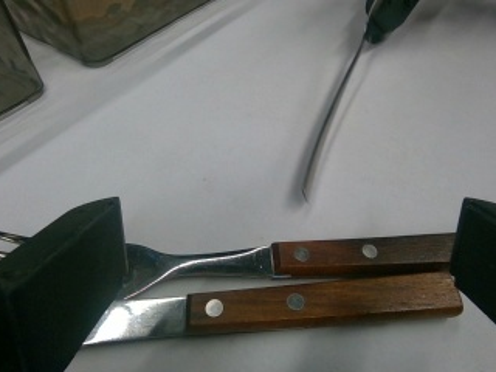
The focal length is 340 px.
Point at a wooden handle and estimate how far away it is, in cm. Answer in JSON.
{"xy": [416, 295], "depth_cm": 11.8}
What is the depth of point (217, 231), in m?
0.141
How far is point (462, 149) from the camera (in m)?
0.184
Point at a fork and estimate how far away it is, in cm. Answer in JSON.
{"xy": [347, 258], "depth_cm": 12.6}
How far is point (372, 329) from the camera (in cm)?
12.1
